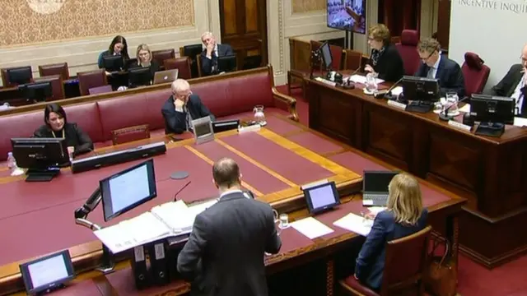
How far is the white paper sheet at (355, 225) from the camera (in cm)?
412.1
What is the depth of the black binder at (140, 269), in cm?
349.0
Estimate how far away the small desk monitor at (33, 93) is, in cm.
709.4
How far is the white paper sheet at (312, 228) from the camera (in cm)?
410.2
